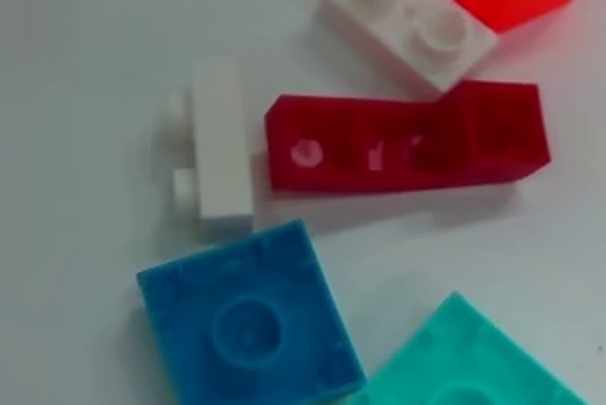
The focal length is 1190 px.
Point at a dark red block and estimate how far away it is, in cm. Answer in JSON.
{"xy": [483, 134], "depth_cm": 21.7}
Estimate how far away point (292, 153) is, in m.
0.218
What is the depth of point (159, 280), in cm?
21.2
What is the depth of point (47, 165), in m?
0.230
